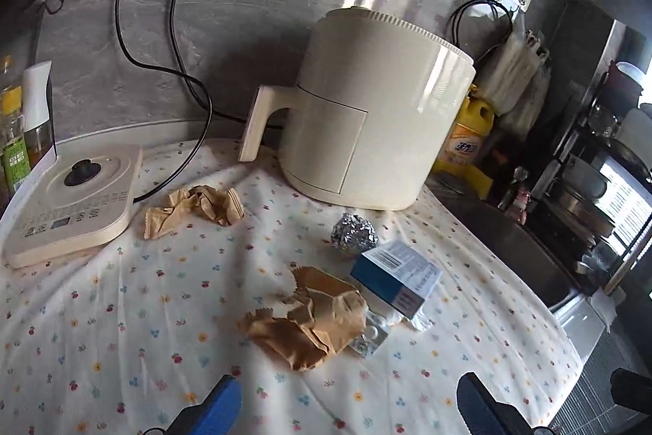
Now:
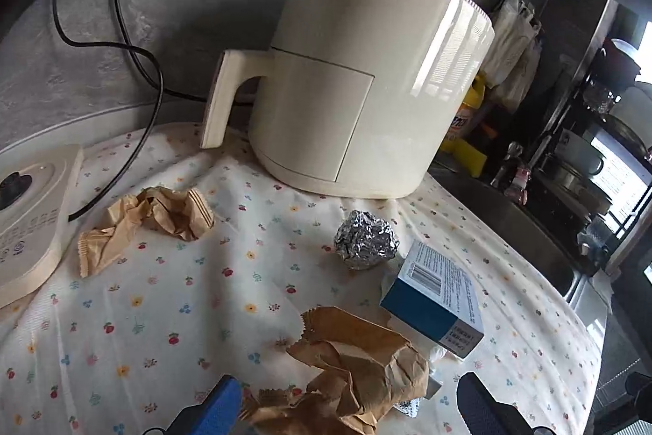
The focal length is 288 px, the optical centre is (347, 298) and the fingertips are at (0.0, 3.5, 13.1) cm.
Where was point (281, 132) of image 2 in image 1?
[300, 152]
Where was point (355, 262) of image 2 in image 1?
[344, 251]
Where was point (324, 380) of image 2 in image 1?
[299, 310]
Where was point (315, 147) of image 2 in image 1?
[324, 166]
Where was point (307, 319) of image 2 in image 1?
[295, 274]
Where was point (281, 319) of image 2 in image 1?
[282, 281]
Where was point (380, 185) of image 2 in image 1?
[377, 199]
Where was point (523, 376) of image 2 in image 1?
[482, 357]
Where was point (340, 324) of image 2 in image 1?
[316, 280]
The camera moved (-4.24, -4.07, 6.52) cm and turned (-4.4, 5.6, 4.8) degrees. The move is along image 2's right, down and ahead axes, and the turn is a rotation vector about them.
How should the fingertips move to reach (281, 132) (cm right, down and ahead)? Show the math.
In image 1: (300, 152)
Lens distortion: significant, but it mostly cancels in the depth
Without the rotation = (300, 152) rotated by (4.4, -5.6, -4.8) degrees = (254, 125)
Parallax in x = 254 - 281 = -27 px
Pixels from centre = 254 - 347 = -93 px
Depth = (focal length * move right - pixels from centre * move ahead) / parallax = (288 * (-4.24) - (-93) * 6.52) / (-27) = (-1221.12 - (-606.36)) / (-27) = -614.76 / (-27) = 22.8 cm
Right of the camera ~ -6.1 cm
Down from the camera ~ -15.3 cm
From the fingertips = (right, down, depth) - fingertips = (-6.1, -15.3, 22.8) - (0.0, 3.5, 13.1) = (-6.1, -18.8, 9.7) cm
Is that point where the fingertips would close? no
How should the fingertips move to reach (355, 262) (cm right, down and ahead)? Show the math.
In image 1: (344, 251)
Lens distortion: small
Without the rotation = (344, 251) rotated by (4.4, -5.6, -4.8) degrees = (311, 229)
Parallax in x = 311 - 355 = -44 px
Pixels from centre = 311 - 347 = -36 px
Depth = (focal length * move right - pixels from centre * move ahead) / parallax = (288 * (-4.24) - (-36) * 6.52) / (-44) = (-1221.12 - (-234.72)) / (-44) = -986.4 / (-44) = 22.4 cm
Right of the camera = (x - centre x) * depth / focal length = (355 - 347) * 22.4 / 288 = 0.6 cm
Down from the camera = (y - centre y) * depth / focal length = (262 - 298) * 22.4 / 288 = -2.8 cm
From the fingertips = (right, down, depth) - fingertips = (0.6, -2.8, 22.4) - (0.0, 3.5, 13.1) = (0.6, -6.3, 9.3) cm
Is that point where the fingertips would close? no
